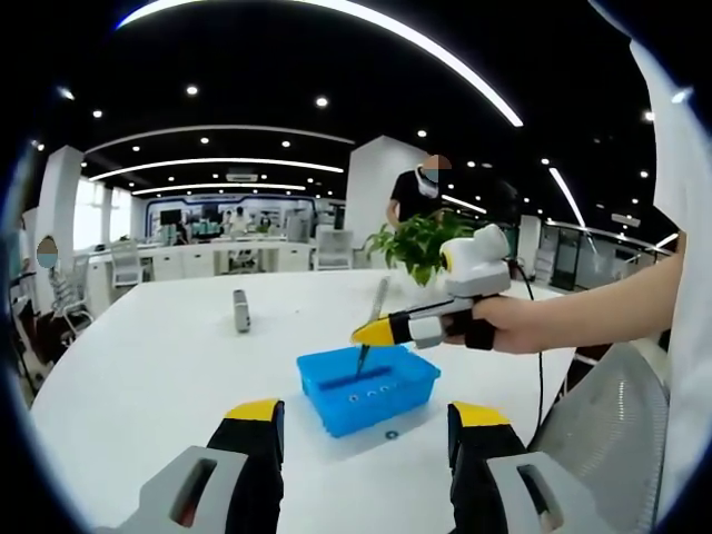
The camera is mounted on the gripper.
<question>What's the depth of point (417, 258) in this frame? A rough figure will do. Tell me briefly.</question>
<answer>Roughly 0.8 metres.</answer>
<question>At what distance from the camera does point (314, 172) appear? A rough figure will do. Tell me briefly.</question>
<answer>Its depth is about 4.7 metres.</answer>
<question>Give me the range from the camera to point (326, 329). A rough figure will do. Tell me briefly.</question>
<answer>0.5 metres or so.</answer>
<question>How far from the camera would you say point (539, 273) is? A rough figure will do. Tell me briefly.</question>
<answer>4.7 metres from the camera.</answer>
<question>checking depth order, point (457, 413) or point (482, 107) nearer the camera? Tell me briefly.</question>
<answer>Closer: point (457, 413)</answer>
